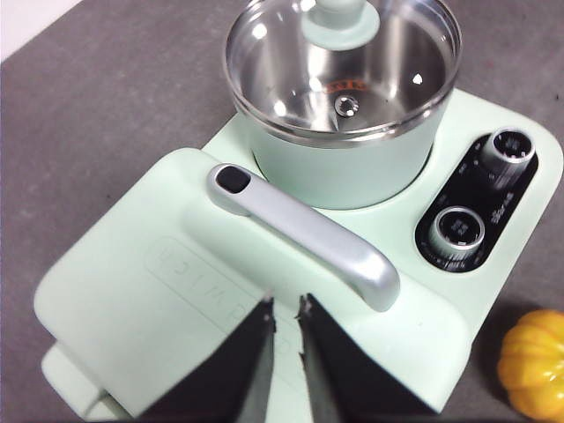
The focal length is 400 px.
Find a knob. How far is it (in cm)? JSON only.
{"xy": [456, 231], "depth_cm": 27.4}
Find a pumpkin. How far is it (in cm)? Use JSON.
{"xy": [531, 361], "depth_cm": 27.0}
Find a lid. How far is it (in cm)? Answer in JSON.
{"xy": [286, 70], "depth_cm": 29.3}
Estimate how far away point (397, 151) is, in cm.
26.0
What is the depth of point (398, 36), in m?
0.266
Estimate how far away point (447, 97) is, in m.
0.248
